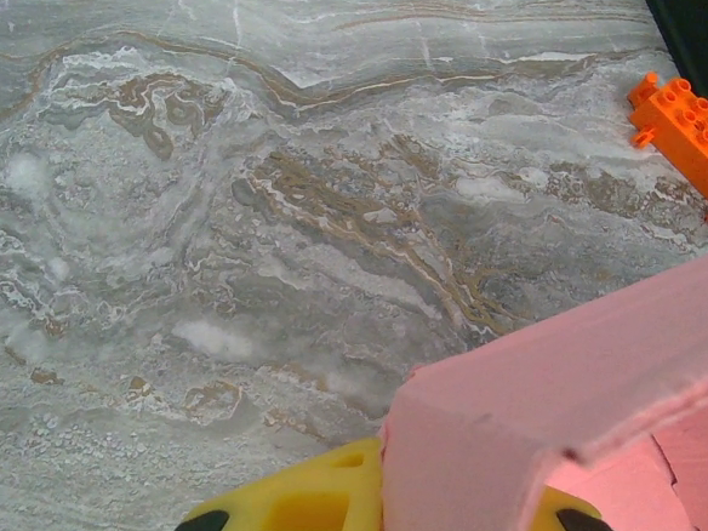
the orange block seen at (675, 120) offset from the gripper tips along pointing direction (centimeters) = 22.5
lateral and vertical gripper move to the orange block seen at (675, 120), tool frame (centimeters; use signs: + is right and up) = 16.8, 4.0
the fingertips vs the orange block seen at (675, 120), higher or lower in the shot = lower
